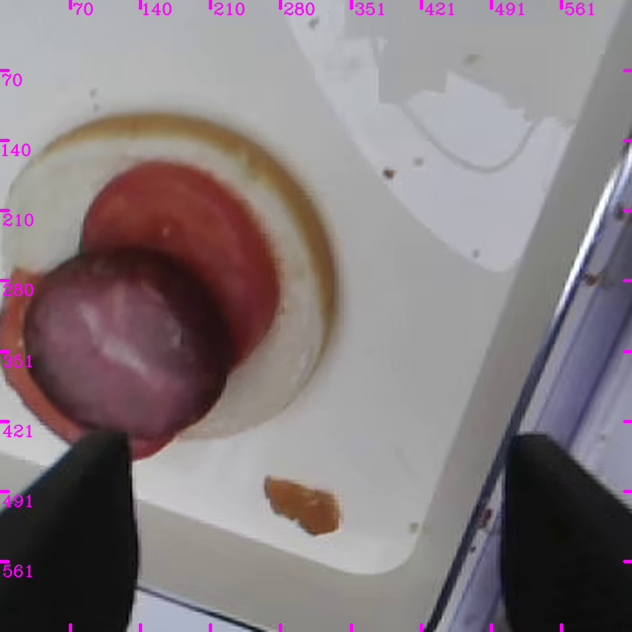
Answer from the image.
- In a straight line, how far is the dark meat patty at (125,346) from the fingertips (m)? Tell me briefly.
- The gap from the gripper tips to the dark meat patty at (125,346) is around 0.104m.
